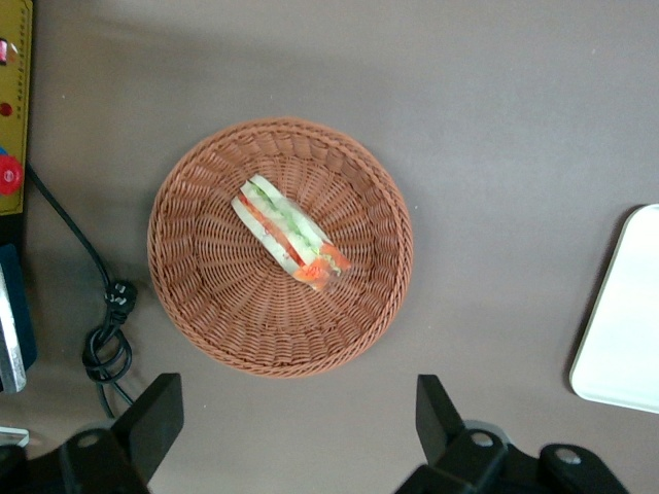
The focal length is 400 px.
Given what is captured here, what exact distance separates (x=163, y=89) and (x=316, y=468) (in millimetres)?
533

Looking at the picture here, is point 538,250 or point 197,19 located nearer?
point 197,19

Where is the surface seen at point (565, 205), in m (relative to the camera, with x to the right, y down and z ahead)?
(0.286, -0.058, 0.486)

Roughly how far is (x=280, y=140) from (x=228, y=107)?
0.085m

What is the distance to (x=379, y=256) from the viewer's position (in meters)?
0.477

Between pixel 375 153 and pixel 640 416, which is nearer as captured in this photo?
pixel 375 153

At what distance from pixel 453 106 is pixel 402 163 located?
0.087 meters

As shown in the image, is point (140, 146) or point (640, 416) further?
point (640, 416)

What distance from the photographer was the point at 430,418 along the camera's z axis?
12.4 cm

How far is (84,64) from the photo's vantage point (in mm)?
453

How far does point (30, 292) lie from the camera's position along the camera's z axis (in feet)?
1.660

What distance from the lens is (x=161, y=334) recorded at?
1.700ft

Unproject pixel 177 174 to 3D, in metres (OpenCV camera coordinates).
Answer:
(-0.165, -0.083, 0.426)

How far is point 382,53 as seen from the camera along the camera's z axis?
45.0 centimetres

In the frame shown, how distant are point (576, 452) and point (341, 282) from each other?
1.301 ft

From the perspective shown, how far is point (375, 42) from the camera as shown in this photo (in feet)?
1.472

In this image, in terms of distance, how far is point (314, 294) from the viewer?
49.2 cm

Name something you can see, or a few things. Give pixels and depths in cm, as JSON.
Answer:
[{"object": "basket", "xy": [197, 310], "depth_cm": 47.5}, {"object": "sandwich", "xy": [289, 230], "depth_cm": 38.7}]
